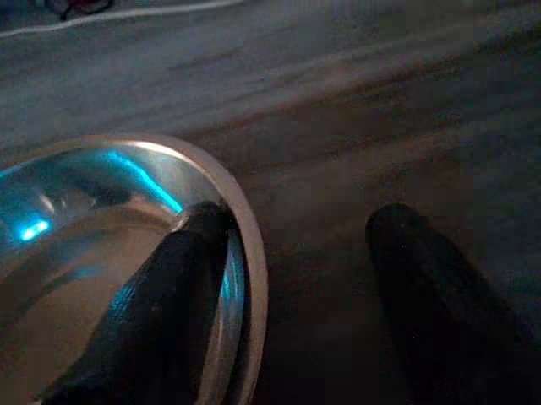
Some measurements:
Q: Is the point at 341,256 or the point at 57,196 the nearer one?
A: point at 341,256
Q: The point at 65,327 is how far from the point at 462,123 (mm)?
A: 162
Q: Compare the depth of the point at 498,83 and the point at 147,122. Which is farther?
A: point at 147,122
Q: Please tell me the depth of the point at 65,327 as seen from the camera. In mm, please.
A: 123
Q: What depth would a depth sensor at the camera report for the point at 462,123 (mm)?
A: 123
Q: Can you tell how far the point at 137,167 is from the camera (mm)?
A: 129
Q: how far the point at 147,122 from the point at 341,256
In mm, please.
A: 114
